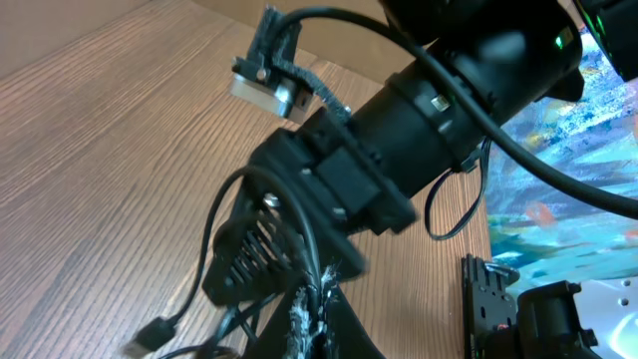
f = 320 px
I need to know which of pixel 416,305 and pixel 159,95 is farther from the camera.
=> pixel 159,95
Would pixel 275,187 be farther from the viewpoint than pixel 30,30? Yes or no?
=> No
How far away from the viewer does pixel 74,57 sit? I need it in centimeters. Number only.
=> 53.6
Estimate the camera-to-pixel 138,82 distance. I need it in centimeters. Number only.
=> 54.6
